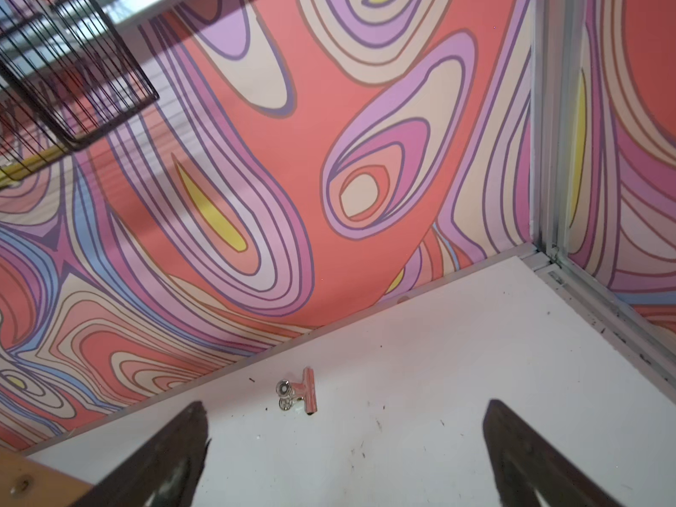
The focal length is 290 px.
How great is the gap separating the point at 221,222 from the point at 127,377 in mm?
368

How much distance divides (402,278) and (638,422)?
1.024 ft

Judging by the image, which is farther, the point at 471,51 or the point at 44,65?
the point at 471,51

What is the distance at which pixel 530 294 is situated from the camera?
39.3 cm

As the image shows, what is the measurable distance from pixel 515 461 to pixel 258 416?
0.429 meters

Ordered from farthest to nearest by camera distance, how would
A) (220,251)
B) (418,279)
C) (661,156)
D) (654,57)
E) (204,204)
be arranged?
(418,279) → (220,251) → (204,204) → (661,156) → (654,57)

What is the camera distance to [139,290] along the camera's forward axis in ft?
1.533

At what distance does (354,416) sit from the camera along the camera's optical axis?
37.1cm

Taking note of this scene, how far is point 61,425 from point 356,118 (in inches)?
31.08

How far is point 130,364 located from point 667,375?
776mm

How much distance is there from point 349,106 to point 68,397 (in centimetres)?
70.9

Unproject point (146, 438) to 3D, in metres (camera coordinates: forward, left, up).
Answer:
(0.486, 0.317, -0.287)

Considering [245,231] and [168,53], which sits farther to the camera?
[245,231]

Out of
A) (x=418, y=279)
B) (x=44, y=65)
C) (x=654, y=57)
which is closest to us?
(x=654, y=57)

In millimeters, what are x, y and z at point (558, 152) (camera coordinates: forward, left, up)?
(369, -295, 126)

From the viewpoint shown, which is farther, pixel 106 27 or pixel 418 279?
pixel 418 279

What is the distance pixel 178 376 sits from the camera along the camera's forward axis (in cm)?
56.5

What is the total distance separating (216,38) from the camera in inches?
12.23

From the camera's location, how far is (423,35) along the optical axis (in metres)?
0.324

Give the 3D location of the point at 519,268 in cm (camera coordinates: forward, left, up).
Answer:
(43.1, -28.1, -2.2)

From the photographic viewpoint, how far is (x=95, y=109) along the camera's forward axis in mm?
336

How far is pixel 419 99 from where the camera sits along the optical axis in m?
0.359

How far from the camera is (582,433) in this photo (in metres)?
0.269
